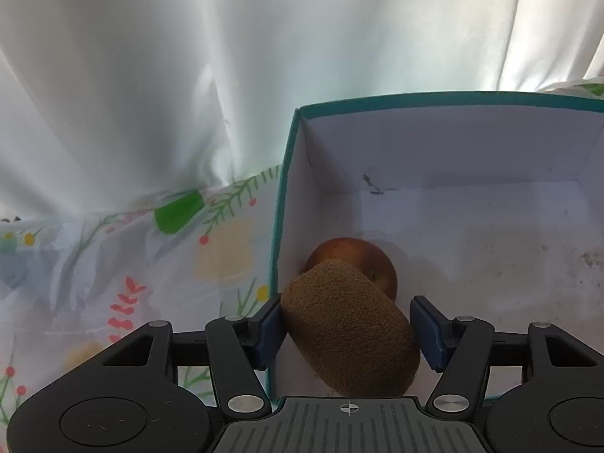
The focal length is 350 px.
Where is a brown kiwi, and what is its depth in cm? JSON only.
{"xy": [351, 330], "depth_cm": 11.8}
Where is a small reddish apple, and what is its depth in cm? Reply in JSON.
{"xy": [374, 258], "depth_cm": 23.7}
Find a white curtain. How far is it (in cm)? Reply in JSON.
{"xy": [300, 4], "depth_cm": 22.8}
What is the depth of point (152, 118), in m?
0.259
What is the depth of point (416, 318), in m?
0.126
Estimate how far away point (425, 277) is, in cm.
27.6
